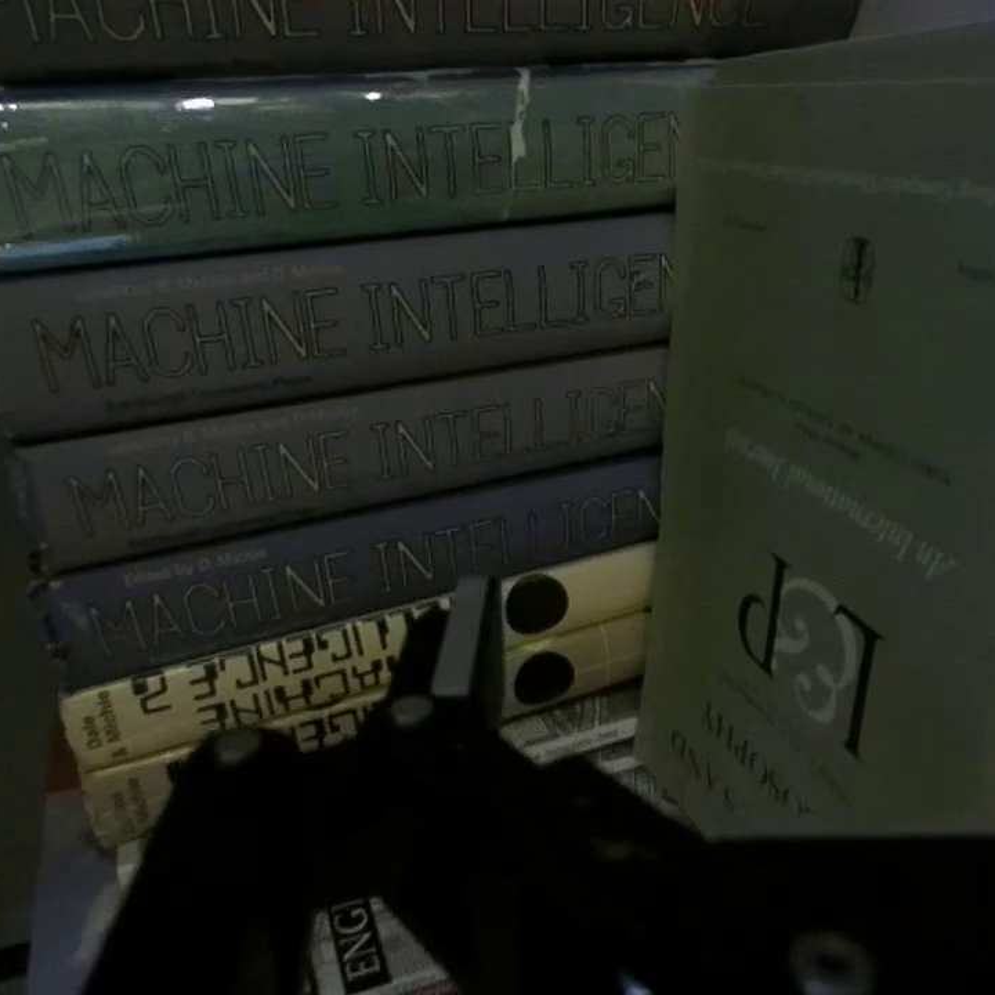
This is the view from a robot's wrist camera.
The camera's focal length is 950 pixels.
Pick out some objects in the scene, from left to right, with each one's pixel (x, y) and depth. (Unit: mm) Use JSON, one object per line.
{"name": "dark gray book", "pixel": [86, 500], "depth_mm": 264}
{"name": "dark gray book", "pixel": [115, 621], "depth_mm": 281}
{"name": "cream book", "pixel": [119, 722], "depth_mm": 292}
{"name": "cream book", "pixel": [122, 802], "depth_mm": 301}

